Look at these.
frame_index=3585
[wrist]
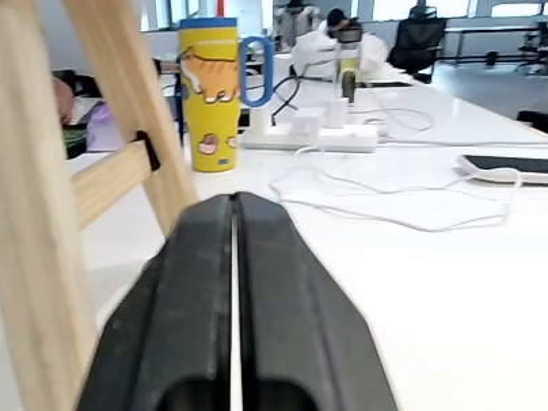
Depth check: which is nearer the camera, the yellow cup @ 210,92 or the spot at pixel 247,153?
yellow cup @ 210,92
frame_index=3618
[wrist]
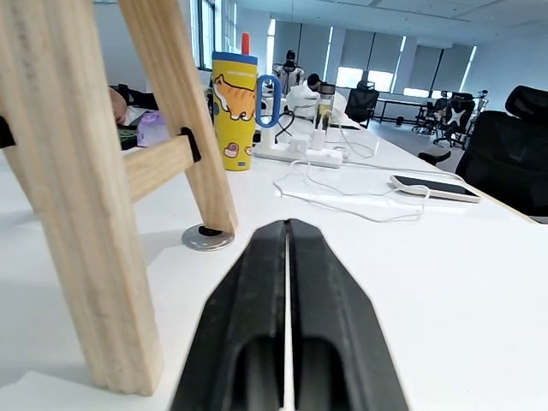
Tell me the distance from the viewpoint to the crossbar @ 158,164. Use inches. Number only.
6.7
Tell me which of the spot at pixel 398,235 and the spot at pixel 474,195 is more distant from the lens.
spot at pixel 474,195
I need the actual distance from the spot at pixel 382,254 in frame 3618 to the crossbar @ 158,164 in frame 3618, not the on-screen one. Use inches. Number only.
10.1
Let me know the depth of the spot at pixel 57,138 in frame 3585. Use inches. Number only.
5.5
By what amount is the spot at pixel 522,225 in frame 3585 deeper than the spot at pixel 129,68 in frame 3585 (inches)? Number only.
7.4
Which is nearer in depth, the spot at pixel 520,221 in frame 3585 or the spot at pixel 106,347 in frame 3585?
spot at pixel 106,347 in frame 3585
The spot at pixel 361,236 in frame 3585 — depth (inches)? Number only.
15.8
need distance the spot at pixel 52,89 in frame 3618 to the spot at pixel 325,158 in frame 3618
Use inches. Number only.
23.3
